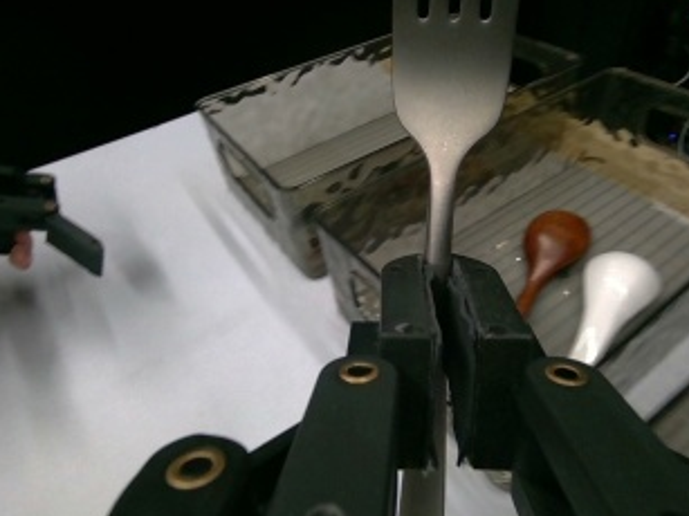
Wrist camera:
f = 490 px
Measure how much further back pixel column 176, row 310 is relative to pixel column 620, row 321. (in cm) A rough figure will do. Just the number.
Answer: 7
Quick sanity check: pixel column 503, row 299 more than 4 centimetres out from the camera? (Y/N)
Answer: Y
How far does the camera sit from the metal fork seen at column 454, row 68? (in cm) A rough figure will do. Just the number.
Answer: 9
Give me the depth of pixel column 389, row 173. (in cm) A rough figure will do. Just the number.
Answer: 28
